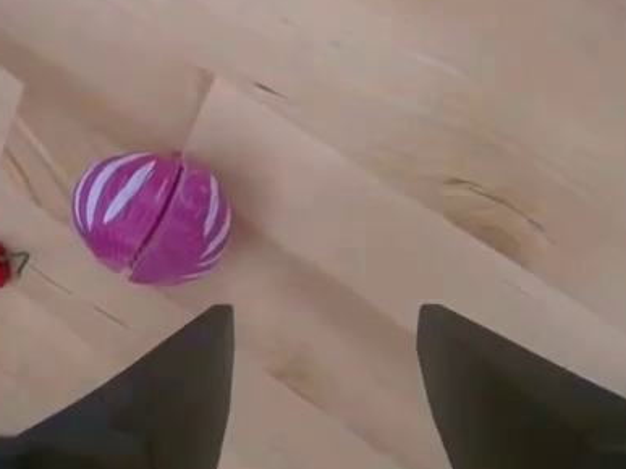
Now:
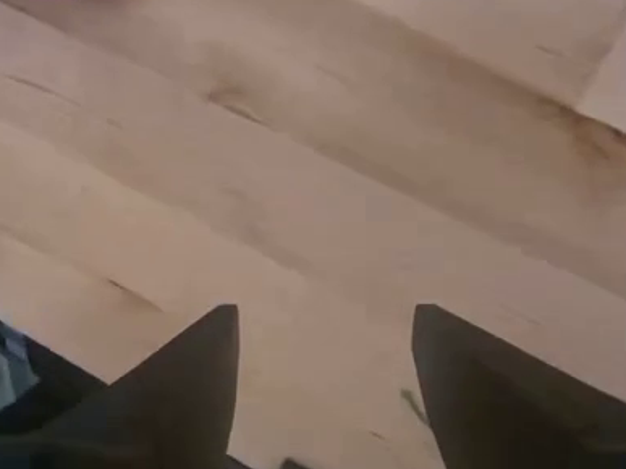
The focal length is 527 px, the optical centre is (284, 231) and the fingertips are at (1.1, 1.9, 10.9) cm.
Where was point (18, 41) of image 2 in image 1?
[108, 284]
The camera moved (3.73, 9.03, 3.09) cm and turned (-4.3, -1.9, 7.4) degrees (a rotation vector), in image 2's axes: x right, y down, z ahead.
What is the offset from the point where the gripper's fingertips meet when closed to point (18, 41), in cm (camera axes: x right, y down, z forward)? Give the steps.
Same point in image 1: (108, 284)
Lens distortion: small
Corrected for the turn = (108, 284) rotated by (4.3, 1.9, -7.4) degrees = (134, 265)
Parallax in y = 265 - 41 = 224 px
Pixels from centre = 265 - 231 = 34 px
Depth = (focal length · move down - pixels from centre · move ahead) / parallax = (527 · 9.03 - 34 · 3.09) / 224 = (4758.81 - 105.06) / 224 = 4653.75 / 224 = 20.8 cm
Right of the camera = (x - centre x) · depth / focal length = (18 - 284) · 20.8 / 527 = -10.5 cm
Down from the camera = (y - centre y) · depth / focal length = (41 - 231) · 20.8 / 527 = -7.5 cm
From the fingertips = (right, down, depth) - fingertips = (-10.5, -7.5, 20.8) - (1.1, 1.9, 10.9) = (-11.6, -9.4, 9.9) cm
Between the fingers? no
